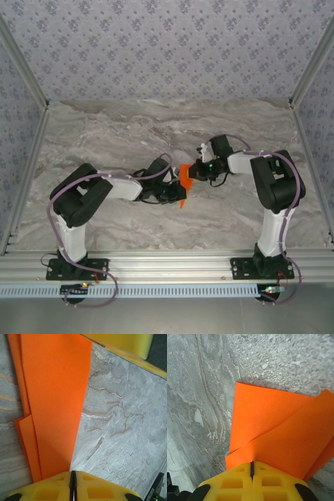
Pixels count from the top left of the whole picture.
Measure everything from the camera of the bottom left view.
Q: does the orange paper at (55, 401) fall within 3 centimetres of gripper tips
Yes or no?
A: No
